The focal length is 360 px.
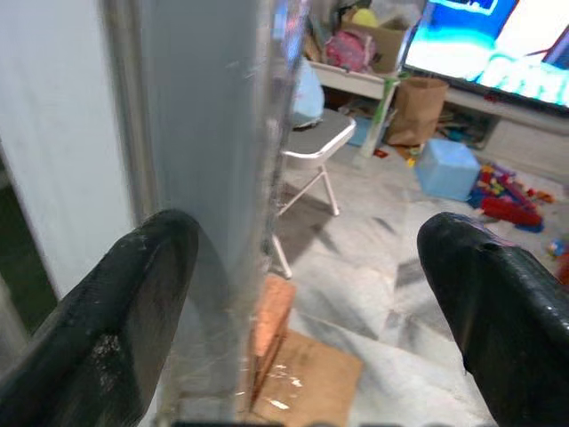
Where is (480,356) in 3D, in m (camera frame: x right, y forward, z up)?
(0.040, 0.074, -0.029)

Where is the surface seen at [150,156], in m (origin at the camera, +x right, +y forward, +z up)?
(-0.042, 0.112, 0.018)

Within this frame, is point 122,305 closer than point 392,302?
Yes

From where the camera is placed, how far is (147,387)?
7.1 cm

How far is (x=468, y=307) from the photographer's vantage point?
3.05 inches

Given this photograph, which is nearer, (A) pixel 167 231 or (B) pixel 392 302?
(A) pixel 167 231

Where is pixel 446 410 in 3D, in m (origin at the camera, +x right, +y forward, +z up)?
(0.396, 0.896, -0.489)

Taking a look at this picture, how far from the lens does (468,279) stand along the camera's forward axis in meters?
0.077

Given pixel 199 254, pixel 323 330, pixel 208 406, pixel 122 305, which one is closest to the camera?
pixel 122 305

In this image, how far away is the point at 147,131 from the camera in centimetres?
10.7

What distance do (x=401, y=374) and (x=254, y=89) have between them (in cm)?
102.2

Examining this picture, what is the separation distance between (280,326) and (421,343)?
0.447 metres

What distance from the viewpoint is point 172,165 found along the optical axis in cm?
9.8

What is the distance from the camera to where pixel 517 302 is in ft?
0.206

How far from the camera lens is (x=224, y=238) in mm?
108

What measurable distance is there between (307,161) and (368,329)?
51.4 centimetres

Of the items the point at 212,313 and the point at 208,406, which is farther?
the point at 208,406

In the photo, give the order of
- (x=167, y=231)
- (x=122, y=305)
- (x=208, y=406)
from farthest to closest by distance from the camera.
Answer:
(x=208, y=406)
(x=167, y=231)
(x=122, y=305)

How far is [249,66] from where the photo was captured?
0.087 metres

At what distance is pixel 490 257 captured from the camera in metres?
0.072

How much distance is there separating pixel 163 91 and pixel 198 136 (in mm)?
14

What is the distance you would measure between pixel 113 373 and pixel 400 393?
3.297 ft

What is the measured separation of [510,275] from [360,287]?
3.729ft
